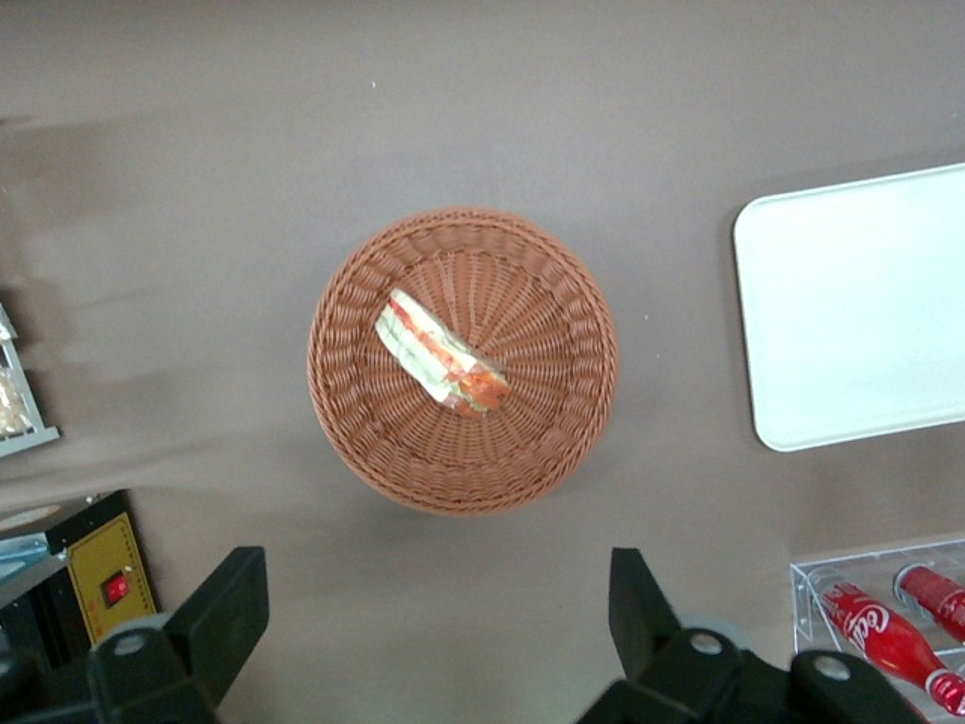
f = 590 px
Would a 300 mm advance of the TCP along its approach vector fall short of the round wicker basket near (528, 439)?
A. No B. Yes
B
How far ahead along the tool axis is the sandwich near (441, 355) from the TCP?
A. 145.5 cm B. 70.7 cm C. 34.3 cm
C
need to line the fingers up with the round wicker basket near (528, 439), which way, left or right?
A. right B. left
A
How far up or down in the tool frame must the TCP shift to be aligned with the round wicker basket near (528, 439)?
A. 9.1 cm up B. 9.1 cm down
B
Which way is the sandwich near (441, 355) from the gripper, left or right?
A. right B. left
B
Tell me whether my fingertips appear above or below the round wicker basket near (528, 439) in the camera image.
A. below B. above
A
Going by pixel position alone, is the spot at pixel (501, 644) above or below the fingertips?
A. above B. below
B
